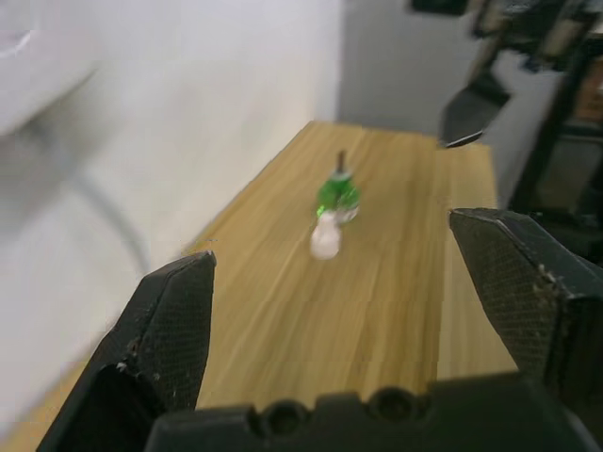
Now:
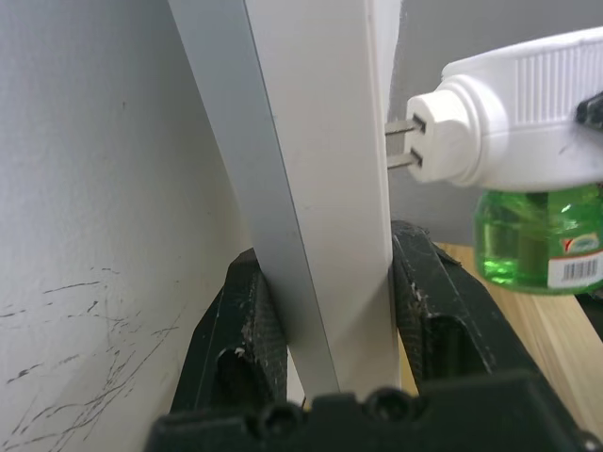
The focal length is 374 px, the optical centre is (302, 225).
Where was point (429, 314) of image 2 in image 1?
on the gripper
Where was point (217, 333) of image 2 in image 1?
on the gripper
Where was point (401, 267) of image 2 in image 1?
on the gripper
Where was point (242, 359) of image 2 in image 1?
on the gripper
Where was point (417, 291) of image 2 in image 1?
on the gripper
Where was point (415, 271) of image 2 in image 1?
on the gripper
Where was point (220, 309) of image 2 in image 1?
on the gripper
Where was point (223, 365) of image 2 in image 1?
on the gripper
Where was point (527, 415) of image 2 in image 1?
on the gripper
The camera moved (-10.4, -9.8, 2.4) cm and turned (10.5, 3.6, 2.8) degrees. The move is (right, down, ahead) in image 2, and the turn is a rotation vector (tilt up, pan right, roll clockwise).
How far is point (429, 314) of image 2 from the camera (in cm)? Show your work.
Same point in image 1: it moves with the camera, so can't triangulate
Depth ≈ 6.1 cm
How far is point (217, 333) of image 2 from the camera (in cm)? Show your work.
Same point in image 1: it moves with the camera, so can't triangulate
Depth ≈ 6.6 cm
